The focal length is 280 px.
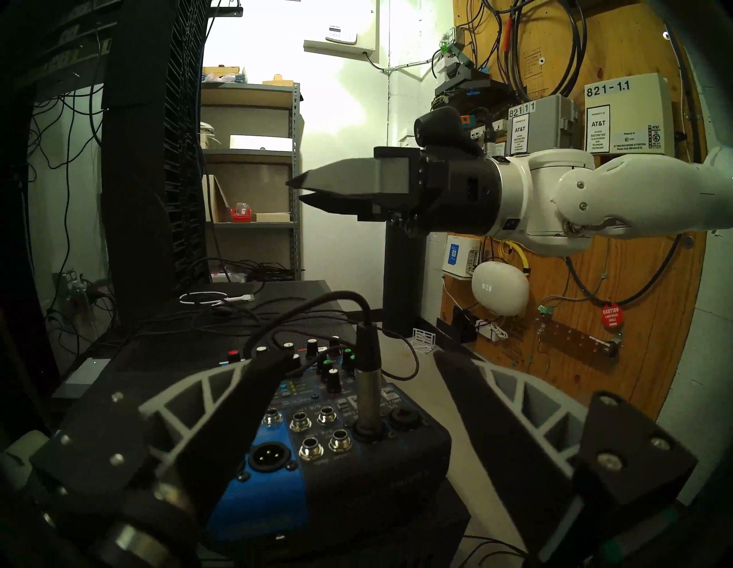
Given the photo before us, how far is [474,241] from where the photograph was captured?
1.34 meters

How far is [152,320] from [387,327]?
173.1 centimetres

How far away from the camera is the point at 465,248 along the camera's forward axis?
4.485 feet

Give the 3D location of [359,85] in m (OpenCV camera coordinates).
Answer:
(-0.033, -1.317, 1.739)

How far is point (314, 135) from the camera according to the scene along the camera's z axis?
1.73 metres

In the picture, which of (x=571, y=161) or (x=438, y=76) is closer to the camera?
(x=571, y=161)

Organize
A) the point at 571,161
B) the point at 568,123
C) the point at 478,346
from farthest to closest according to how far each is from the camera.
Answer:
the point at 478,346
the point at 568,123
the point at 571,161

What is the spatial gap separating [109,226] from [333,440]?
63.6cm

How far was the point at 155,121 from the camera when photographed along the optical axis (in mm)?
467

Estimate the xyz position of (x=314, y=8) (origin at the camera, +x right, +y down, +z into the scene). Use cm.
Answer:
(-31.7, -173.9, 146.2)

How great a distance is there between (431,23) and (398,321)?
6.751ft

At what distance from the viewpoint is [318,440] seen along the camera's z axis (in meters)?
0.15

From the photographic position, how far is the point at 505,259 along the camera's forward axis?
1190 millimetres

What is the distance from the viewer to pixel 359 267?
2043mm

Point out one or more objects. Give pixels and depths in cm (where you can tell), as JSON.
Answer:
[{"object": "aux cable", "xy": [367, 380]}, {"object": "mixer", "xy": [336, 449], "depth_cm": 14.7}, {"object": "black case", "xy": [278, 302], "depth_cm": 55.5}]

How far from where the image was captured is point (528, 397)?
77 mm

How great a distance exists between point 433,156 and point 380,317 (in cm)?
196.8

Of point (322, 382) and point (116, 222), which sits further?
point (116, 222)
